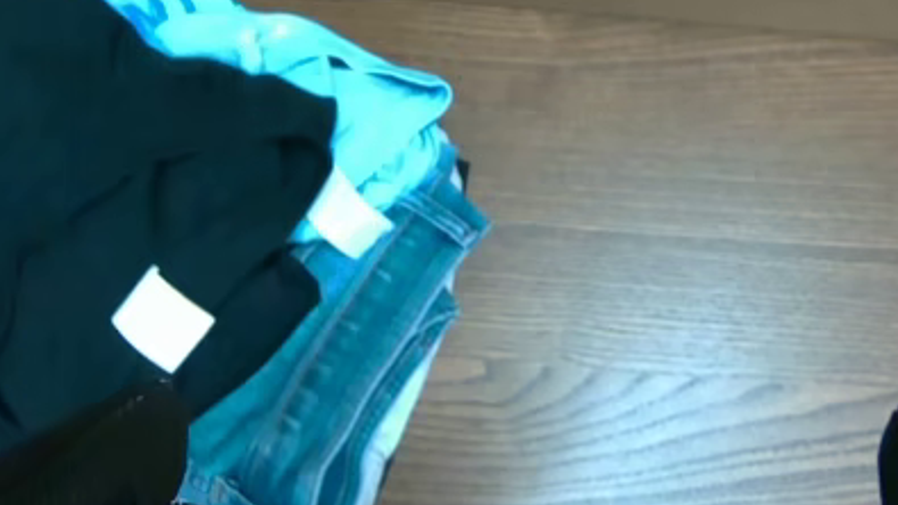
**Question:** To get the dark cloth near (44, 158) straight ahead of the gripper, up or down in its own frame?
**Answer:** Down.

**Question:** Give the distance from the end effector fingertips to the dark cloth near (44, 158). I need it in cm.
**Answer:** 30.0 cm.

